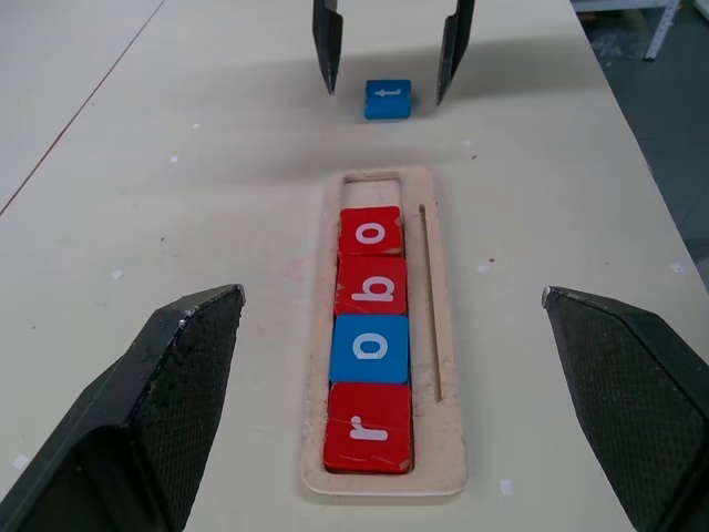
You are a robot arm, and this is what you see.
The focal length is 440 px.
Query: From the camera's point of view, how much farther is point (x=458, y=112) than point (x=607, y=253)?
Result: 0.074 metres.
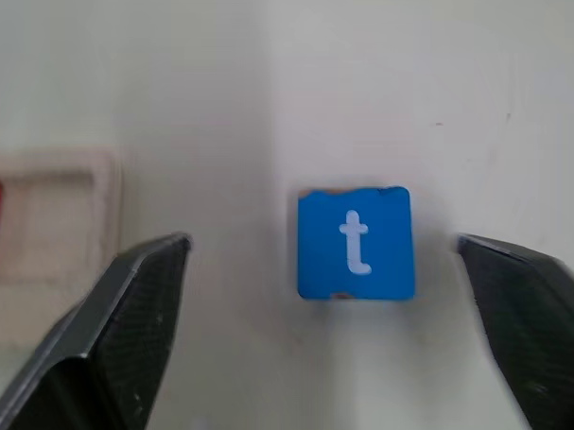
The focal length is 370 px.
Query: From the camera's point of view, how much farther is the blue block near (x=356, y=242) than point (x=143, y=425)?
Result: 0.032 metres.
